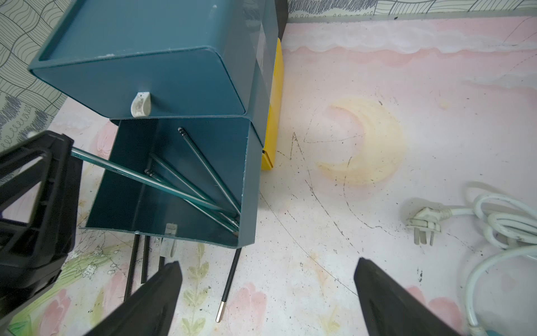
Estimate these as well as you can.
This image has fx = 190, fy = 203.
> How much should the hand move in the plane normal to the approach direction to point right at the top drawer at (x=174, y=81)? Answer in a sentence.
The sideways and vertical offset from the gripper's axis to the top drawer at (x=174, y=81) is 7.7 cm to the left and 7.6 cm up.
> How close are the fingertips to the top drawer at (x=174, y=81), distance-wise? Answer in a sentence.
The straight-line distance between the gripper tips and the top drawer at (x=174, y=81) is 14.9 cm.
